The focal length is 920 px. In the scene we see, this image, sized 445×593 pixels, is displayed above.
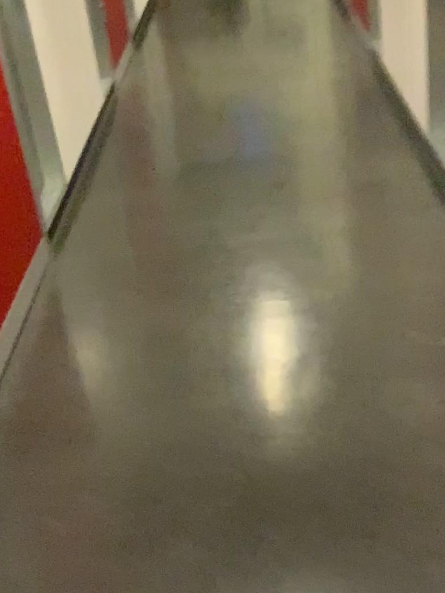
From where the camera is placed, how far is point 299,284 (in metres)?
2.93

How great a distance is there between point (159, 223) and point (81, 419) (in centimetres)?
124

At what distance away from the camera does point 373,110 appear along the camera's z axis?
4382 millimetres

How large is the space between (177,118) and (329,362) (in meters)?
2.44

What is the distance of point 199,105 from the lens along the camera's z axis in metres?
4.78

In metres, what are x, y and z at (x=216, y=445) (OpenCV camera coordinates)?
(-0.02, 0.37, 2.27)

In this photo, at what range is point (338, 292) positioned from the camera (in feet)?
9.35

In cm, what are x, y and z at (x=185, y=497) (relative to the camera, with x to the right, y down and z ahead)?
(-8, 46, 211)

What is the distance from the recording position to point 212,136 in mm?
4326

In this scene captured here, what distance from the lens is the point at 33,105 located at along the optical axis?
3.36 meters

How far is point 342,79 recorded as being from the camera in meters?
4.90

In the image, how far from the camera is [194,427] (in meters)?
2.34

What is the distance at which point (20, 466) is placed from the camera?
2.29m

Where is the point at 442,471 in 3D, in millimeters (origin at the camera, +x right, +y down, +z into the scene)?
(491, 390, 2067)

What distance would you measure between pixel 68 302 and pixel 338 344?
3.10ft
